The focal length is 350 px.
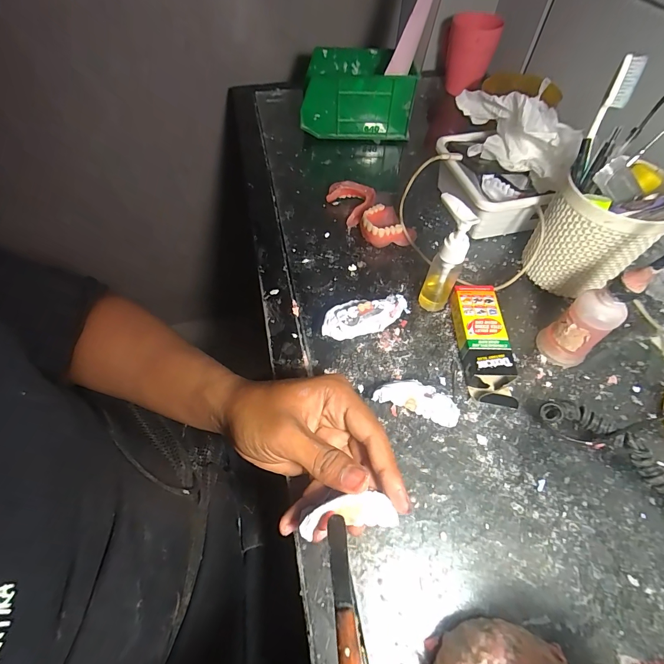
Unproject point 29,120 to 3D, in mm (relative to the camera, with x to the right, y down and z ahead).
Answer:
(-548, -383, 630)

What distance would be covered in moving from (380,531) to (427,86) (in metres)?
0.724

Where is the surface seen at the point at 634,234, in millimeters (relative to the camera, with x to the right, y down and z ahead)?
(254, -82, 292)

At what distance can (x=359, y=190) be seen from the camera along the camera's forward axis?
44.9cm

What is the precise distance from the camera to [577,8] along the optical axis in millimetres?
496

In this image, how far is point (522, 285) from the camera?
390 millimetres

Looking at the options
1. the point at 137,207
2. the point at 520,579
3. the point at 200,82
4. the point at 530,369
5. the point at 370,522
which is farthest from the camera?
the point at 137,207

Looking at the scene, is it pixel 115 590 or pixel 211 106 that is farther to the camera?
pixel 211 106

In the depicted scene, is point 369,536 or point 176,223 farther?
point 176,223

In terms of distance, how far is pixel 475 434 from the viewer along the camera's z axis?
0.299 meters

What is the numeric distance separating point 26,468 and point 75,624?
10.3cm

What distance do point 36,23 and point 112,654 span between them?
83.3 cm

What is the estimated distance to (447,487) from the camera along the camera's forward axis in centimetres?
27.7

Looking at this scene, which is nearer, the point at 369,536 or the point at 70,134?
the point at 369,536

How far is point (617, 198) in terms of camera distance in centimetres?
31.4

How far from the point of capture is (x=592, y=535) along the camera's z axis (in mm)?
259

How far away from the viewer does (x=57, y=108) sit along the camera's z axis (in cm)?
62.8

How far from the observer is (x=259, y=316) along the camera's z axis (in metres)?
1.086

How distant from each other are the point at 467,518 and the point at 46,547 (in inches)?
11.19

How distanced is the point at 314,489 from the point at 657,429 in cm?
30.1

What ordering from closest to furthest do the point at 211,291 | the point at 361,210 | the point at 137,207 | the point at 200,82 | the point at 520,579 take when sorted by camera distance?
the point at 520,579
the point at 361,210
the point at 200,82
the point at 137,207
the point at 211,291

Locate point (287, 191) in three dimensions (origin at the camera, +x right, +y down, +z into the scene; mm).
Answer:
(-60, -191, 472)

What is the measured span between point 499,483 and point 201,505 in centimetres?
26.9
